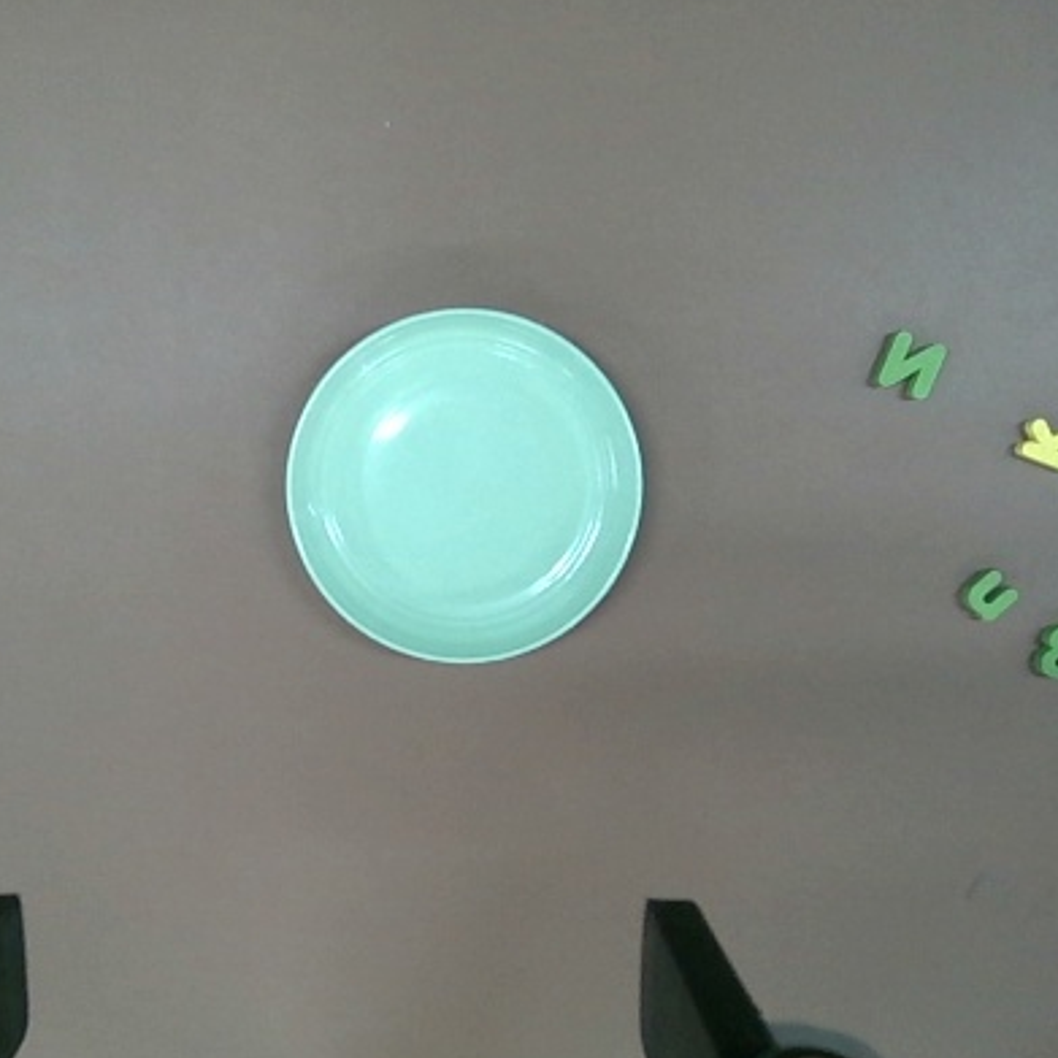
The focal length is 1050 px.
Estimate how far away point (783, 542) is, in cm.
60.9
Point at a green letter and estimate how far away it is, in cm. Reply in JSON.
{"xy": [910, 363], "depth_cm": 58.6}
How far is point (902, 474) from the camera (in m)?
0.600
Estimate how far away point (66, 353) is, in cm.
61.8
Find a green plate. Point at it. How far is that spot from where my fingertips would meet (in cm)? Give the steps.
Where the fingertips would meet: at (332, 960), depth ≈ 16.4 cm
Green plate: at (464, 464), depth ≈ 60.8 cm
Forward = object depth − fingertip depth = 60.8 − 16.4 = 44.4 cm
Right of the fingertips ≈ 4.8 cm
Down from the fingertips ≈ -12.0 cm
Distance = √(forward² + right² + down²) = √(44.4² + 4.8² + (-12.0)²) = 46.2 cm
